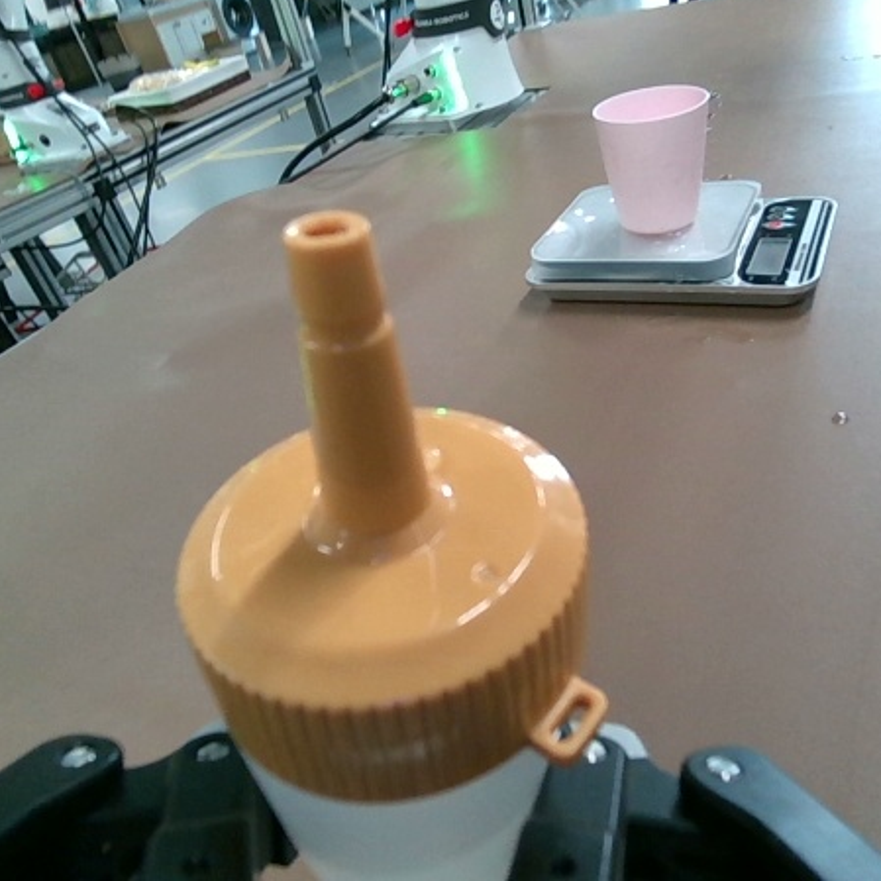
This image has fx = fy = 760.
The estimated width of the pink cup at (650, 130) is 66 millimetres.
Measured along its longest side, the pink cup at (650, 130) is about 100 millimetres.
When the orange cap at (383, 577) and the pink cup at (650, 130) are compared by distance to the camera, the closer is the orange cap.
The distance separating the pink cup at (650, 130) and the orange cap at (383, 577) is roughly 450 millimetres.
